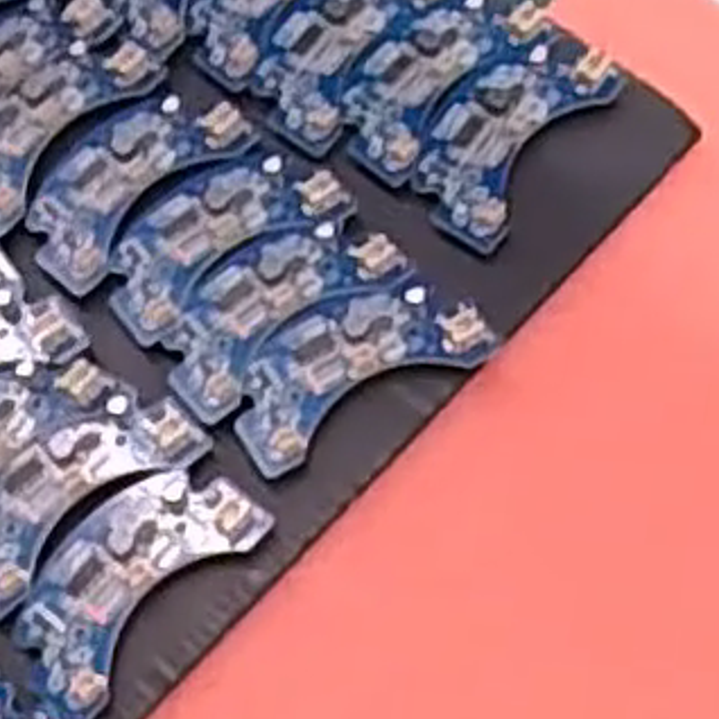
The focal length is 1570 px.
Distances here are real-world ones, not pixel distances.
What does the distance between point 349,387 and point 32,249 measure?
0.091 metres

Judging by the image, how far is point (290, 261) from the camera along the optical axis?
39.3cm

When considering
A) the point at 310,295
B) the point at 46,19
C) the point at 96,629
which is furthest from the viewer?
the point at 46,19

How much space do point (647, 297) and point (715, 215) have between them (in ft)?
0.098

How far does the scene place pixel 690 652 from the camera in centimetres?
36.7

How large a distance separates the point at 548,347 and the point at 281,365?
67mm

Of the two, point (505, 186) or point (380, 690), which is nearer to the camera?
point (380, 690)

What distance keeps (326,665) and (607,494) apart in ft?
0.261

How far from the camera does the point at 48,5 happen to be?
0.432 m

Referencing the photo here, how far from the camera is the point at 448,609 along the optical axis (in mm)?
364

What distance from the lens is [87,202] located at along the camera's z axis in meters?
0.404

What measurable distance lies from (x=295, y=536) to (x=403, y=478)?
30mm

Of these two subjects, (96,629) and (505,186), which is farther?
(505,186)

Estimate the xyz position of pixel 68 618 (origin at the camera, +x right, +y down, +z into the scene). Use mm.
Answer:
(-66, 59, 355)

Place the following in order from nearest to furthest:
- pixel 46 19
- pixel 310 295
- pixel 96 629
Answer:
pixel 96 629, pixel 310 295, pixel 46 19

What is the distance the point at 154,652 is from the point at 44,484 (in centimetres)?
4.8

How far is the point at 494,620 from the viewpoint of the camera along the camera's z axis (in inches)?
14.33

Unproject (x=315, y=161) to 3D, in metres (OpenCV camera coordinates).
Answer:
(-0.011, -0.051, 0.407)

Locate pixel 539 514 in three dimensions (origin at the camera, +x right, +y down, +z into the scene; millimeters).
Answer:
(43, 37, 373)

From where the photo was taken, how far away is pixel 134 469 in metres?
0.371

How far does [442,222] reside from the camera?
39.8cm

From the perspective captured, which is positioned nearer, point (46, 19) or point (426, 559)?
point (426, 559)

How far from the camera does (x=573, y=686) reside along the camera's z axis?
360mm
